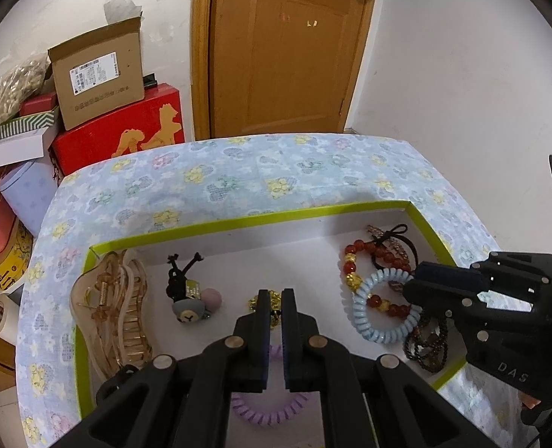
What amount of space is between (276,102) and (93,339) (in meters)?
1.109

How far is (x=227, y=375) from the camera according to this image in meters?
0.060

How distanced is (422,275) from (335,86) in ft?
4.128

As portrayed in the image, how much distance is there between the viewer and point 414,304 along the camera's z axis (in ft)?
0.450

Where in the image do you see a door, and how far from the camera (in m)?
(285,53), 0.800 m

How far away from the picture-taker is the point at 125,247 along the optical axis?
13.9 cm

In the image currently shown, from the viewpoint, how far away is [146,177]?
23.3 cm

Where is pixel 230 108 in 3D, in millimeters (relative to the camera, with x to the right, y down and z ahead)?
(-193, -501, 897)

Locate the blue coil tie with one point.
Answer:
[376, 339]

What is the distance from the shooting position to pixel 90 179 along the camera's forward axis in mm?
226

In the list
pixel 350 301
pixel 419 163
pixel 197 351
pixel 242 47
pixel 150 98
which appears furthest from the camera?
pixel 242 47

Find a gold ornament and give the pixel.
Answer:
(253, 301)

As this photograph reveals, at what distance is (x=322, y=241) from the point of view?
194 millimetres

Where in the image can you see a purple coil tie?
(266,410)

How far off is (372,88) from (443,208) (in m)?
1.219

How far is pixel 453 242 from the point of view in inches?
8.60

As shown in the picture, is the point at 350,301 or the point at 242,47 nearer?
the point at 350,301

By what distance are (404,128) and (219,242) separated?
124.4 centimetres

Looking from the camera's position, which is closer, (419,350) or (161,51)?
(419,350)

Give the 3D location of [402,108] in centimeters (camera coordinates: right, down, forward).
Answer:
(66.5, -62.4, 98.2)

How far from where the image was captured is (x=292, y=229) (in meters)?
0.180

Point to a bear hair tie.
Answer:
(191,309)
